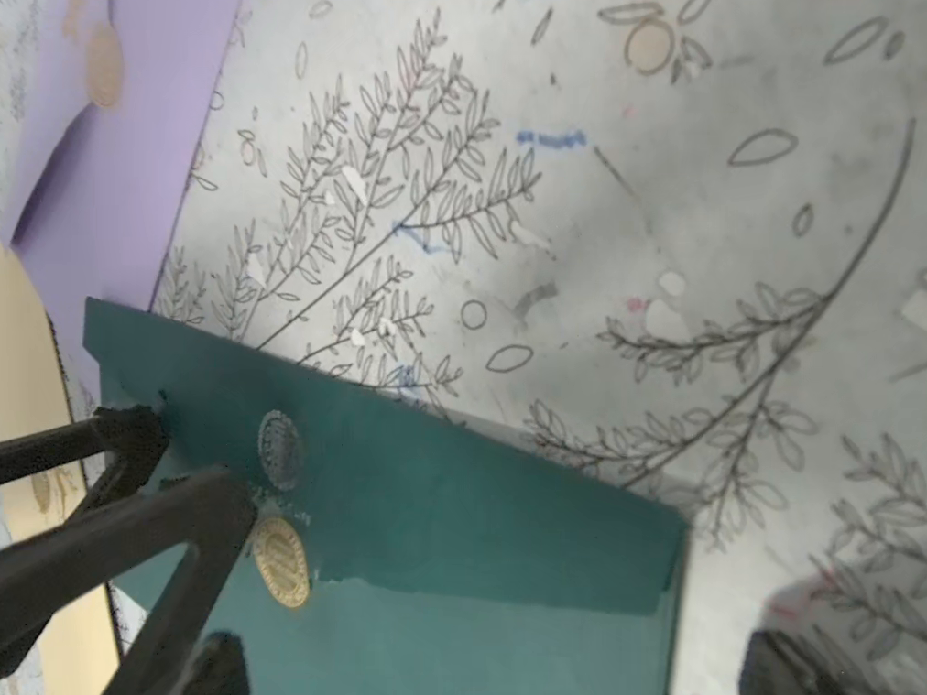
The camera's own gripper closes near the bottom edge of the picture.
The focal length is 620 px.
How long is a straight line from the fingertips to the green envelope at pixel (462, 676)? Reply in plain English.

The straight-line distance between the gripper tips and the green envelope at pixel (462, 676) is 0.047 m.

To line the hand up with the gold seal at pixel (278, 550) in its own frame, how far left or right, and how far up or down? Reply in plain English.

The alignment correction needed for the gold seal at pixel (278, 550) in the end effector's frame is 0.061 m to the left and 0.044 m down.

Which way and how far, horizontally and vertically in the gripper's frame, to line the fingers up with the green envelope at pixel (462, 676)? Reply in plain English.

The alignment correction needed for the green envelope at pixel (462, 676) in the gripper frame is 0.008 m to the left and 0.039 m down.

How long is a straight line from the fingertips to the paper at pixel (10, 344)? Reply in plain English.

The straight-line distance between the gripper tips and the paper at pixel (10, 344) is 0.299 m.

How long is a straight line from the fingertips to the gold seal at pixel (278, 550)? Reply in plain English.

The straight-line distance between the gripper tips and the gold seal at pixel (278, 550) is 0.099 m.

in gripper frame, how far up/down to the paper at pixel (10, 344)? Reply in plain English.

The TCP, moving up or down in the gripper's frame to center on the paper at pixel (10, 344), needs to go 0.051 m down.

